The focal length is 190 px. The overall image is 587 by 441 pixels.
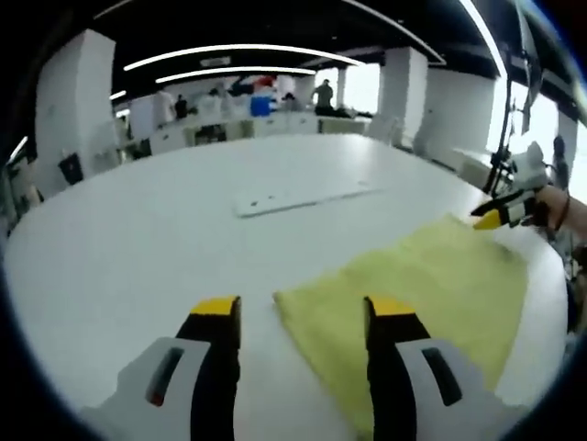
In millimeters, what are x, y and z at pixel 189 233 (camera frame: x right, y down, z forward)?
(-153, 23, 237)

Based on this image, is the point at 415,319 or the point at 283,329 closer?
the point at 415,319

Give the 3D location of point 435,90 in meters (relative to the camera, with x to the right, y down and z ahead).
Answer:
(3.178, -2.989, 3.048)

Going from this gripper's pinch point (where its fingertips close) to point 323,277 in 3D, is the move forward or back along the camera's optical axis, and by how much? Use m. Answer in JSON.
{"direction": "forward", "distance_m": 0.066}

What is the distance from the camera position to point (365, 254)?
21.8 cm

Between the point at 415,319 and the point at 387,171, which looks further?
the point at 387,171

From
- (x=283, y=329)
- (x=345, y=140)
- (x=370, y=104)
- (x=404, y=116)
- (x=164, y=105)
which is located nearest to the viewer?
(x=283, y=329)

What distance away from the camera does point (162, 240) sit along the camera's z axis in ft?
0.72

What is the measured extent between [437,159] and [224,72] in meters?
6.62

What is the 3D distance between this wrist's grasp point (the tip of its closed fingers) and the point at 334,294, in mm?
61

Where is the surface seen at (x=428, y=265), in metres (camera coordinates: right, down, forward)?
(0.155, 0.059, 0.195)

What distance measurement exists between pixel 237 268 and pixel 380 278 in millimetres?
150

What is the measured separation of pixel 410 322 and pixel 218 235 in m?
0.23

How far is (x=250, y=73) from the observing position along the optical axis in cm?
496.1

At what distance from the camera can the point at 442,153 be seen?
3439mm

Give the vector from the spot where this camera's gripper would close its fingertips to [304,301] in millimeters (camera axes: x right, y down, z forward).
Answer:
(6, 25, 40)

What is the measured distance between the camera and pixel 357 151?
66.3cm

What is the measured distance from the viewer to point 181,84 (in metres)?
4.23

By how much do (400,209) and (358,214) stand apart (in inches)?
3.57

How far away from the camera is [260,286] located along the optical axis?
0.18 m

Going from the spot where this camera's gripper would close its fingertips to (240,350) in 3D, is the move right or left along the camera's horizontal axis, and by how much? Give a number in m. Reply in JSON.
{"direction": "left", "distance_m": 0.044}

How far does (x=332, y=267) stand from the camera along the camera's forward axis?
7.95 inches

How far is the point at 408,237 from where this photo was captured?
24.3 centimetres

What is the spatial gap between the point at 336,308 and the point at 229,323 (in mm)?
108

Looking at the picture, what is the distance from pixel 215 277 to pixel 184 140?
6.806 feet

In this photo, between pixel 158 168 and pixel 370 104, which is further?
pixel 370 104

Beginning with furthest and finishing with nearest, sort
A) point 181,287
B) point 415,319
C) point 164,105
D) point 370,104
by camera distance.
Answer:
point 370,104 > point 164,105 > point 181,287 > point 415,319
